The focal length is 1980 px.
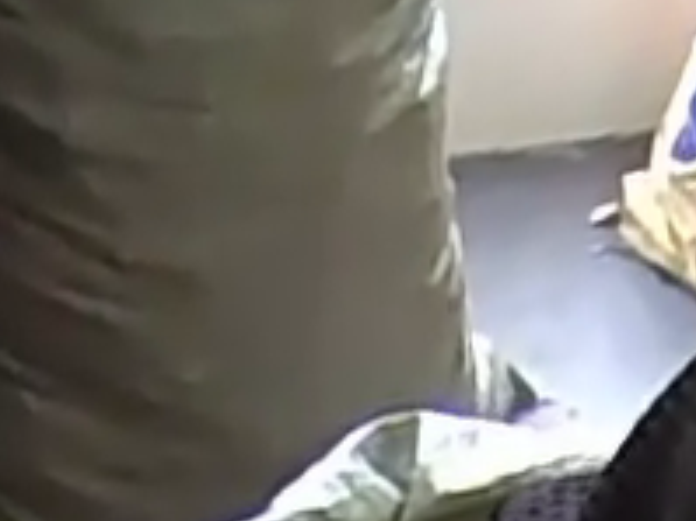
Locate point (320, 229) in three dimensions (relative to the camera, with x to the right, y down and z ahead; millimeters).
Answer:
(-18, -21, 1310)

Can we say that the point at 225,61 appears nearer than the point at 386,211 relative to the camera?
Yes

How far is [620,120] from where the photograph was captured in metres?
2.064

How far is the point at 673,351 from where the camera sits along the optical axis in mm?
1859

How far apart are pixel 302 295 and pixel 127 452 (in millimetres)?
176

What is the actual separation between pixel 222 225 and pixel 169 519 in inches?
11.25

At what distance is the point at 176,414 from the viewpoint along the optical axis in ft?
4.541

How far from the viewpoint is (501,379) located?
1.717 meters

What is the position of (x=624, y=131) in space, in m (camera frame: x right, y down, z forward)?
(0.279, -0.133, 2.079)

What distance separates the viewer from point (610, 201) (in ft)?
6.384

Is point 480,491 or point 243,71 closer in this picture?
point 480,491

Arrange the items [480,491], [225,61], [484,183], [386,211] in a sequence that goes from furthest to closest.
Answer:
[484,183] > [386,211] > [225,61] > [480,491]

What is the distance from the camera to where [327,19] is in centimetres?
121.6

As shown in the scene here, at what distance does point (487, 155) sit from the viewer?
1.966m

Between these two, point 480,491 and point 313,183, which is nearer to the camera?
point 480,491

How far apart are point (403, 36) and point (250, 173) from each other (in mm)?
132

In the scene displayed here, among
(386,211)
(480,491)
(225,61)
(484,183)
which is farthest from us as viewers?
(484,183)

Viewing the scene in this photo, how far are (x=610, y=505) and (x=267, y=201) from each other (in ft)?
3.041

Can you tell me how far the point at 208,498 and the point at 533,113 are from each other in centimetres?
69.6

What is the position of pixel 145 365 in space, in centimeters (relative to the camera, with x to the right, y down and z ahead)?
(-13.6, 7.1, 134.3)

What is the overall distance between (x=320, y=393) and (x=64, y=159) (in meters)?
0.294

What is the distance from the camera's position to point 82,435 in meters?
1.399

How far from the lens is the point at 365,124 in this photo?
4.175ft
